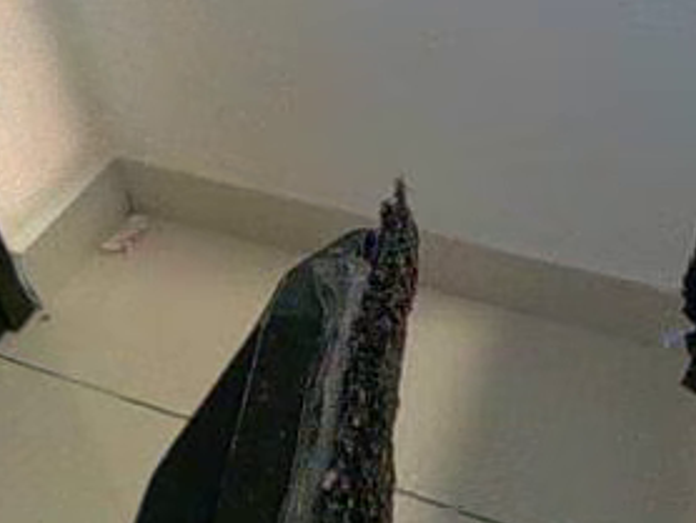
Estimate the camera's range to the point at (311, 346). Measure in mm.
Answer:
around 86 millimetres
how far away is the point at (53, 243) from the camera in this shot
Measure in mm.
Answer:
around 1219 millimetres
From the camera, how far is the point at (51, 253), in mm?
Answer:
around 1220 millimetres
